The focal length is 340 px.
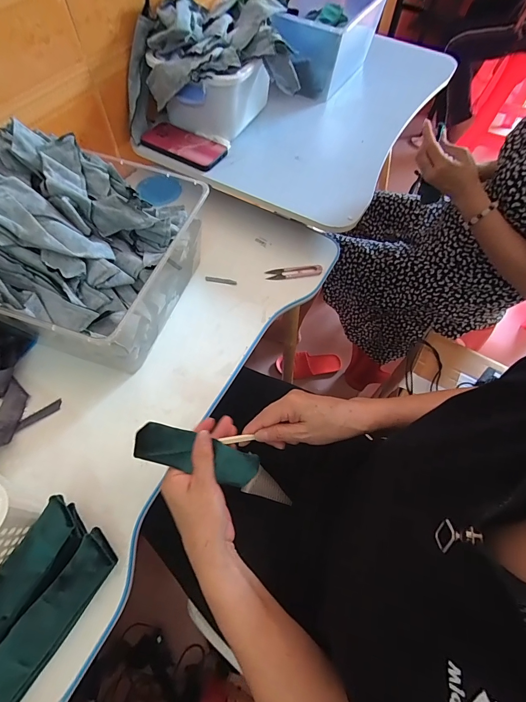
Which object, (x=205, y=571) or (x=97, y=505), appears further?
(x=97, y=505)

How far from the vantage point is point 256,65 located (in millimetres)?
639

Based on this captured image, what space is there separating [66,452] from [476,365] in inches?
32.30

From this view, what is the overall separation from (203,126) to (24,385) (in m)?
0.617

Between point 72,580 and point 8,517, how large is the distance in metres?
0.096

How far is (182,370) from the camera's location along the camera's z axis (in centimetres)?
52.9

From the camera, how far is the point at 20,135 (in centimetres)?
46.0

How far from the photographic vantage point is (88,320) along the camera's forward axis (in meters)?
0.448

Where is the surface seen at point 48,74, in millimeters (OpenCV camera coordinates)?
(-338, -436, 542)

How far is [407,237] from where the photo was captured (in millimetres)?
903

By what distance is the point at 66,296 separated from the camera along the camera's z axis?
0.441 metres

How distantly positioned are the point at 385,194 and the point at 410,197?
0.226 feet

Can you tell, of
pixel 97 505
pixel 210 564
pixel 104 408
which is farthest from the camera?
pixel 104 408

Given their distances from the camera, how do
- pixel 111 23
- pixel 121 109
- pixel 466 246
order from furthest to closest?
pixel 466 246 > pixel 121 109 > pixel 111 23

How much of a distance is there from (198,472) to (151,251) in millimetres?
341

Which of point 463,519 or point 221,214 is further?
point 221,214

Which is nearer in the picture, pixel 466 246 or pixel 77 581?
pixel 77 581

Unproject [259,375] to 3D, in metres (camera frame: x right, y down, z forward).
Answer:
(-0.008, 0.051, 0.716)

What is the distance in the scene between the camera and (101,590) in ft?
1.292

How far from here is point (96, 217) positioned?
48.5cm

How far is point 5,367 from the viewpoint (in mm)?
493

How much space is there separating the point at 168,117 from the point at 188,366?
0.559 metres

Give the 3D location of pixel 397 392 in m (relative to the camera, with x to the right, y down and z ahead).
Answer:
(0.294, 0.092, 0.752)
